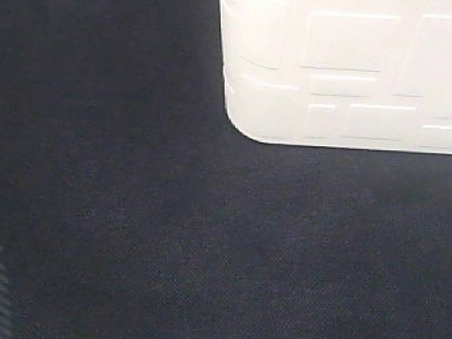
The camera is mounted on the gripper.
> How much space is there between your fingertips and the cream plastic bin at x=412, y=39?
24.7 cm
